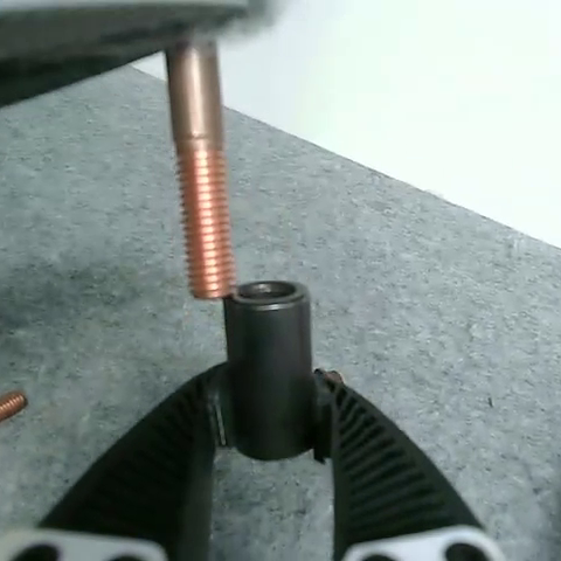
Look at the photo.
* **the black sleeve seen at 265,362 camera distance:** 11.1cm
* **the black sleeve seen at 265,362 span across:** 1.9cm
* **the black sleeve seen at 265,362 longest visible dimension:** 4.0cm
